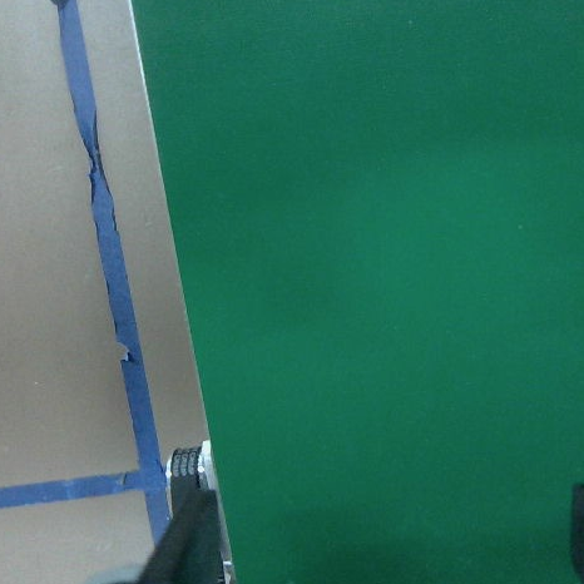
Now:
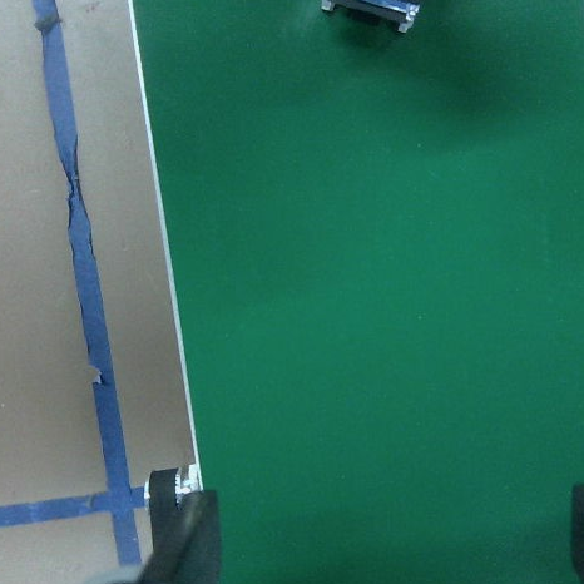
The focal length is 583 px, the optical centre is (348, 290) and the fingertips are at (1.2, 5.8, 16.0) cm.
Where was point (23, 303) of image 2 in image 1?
[51, 282]
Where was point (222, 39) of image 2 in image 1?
out of view
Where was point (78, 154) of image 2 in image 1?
[98, 128]
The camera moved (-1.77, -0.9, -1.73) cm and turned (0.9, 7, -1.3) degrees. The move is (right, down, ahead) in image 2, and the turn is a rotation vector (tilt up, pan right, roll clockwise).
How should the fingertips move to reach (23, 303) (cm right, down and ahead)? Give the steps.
In image 1: (51, 282)
Lens distortion: small
Without the rotation = (51, 282) rotated by (-0.9, -7, 1.3) degrees = (-45, 283)
Shift in x = -45 - 23 = -68 px
Pixels from centre = -45 - 348 = -393 px
Depth = (focal length * move right - pixels from centre * move ahead) / shift = (583 * (-1.77) - (-393) * (-1.73)) / (-68) = (-1031.91 - 679.89) / (-68) = -1711.8 / (-68) = 25.2 cm
Right of the camera = (x - centre x) * depth / focal length = (23 - 348) * 25.2 / 583 = -14.0 cm
Down from the camera = (y - centre y) * depth / focal length = (303 - 290) * 25.2 / 583 = 0.6 cm
Offset = (right, down, depth) - fingertips = (-14.0, 0.6, 25.2) - (1.2, 5.8, 16.0) = (-15.2, -5.2, 9.2) cm
Between the fingers? no
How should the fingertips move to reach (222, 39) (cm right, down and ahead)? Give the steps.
In image 1: out of view, so can't triangulate
Depth by eye ~ 18.4 cm
Right of the camera = (x - centre x) * depth / focal length = (222 - 348) * 18.4 / 583 = -4.0 cm
Down from the camera = (y - centre y) * depth / focal length = (39 - 290) * 18.4 / 583 = -7.9 cm
Offset = (right, down, depth) - fingertips = (-4.0, -7.9, 18.4) - (1.2, 5.8, 16.0) = (-5.2, -13.7, 2.4) cm
Between the fingers? no
